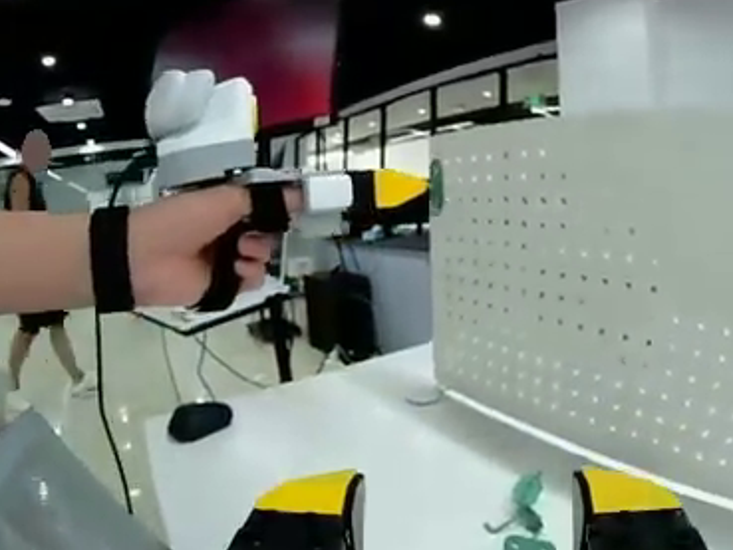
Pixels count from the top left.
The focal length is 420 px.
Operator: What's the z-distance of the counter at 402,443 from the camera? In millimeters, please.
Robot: Around 479 millimeters.
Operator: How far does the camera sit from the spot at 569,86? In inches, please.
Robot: I'd say 96.8 inches.
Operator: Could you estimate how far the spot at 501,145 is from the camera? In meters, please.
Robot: Estimated at 0.446 meters.
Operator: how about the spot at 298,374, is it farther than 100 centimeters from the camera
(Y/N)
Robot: Y.
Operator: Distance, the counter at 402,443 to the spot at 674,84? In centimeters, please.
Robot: That's roughly 288.0 centimeters.
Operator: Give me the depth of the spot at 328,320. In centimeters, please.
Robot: Maybe 288.4 centimeters.
